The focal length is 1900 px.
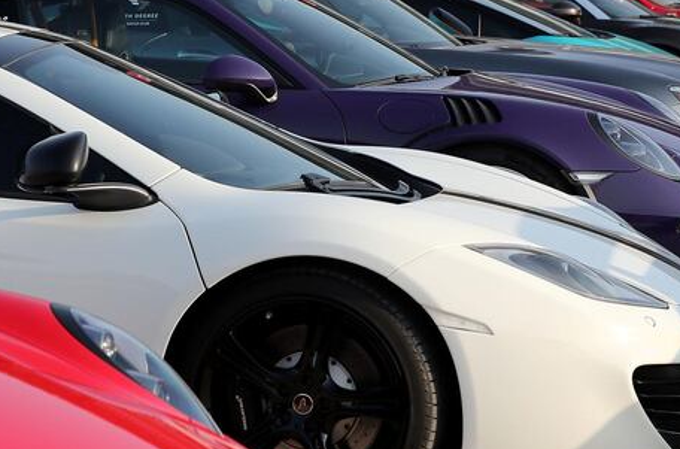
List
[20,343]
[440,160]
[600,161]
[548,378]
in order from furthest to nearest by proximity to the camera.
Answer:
1. [600,161]
2. [440,160]
3. [548,378]
4. [20,343]

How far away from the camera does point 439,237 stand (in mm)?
4929

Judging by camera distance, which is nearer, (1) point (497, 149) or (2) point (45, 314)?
(2) point (45, 314)

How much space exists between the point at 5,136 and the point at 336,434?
1210 mm

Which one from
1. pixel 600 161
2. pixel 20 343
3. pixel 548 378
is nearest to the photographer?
pixel 20 343

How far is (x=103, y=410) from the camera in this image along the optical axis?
3218 millimetres

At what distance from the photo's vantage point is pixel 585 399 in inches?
190

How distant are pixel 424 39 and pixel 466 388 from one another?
5179mm

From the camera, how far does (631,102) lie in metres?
9.27

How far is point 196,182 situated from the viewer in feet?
16.5

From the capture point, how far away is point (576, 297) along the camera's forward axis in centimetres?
490

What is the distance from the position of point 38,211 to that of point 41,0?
120 inches

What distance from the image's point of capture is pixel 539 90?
8119mm

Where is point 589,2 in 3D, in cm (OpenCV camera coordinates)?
(187, -166, 1419)

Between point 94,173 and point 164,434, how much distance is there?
6.21 feet

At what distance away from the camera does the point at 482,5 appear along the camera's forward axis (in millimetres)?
11793

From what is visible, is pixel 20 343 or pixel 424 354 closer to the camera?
pixel 20 343

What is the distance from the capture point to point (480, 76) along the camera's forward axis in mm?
8313

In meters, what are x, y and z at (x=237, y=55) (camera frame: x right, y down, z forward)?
(-0.40, -0.67, 7.51)

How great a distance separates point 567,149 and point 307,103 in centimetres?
105

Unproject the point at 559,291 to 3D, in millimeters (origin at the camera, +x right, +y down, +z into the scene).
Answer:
(564, 172, 4885)

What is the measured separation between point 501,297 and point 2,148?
1.42m

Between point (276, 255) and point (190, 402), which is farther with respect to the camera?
point (276, 255)
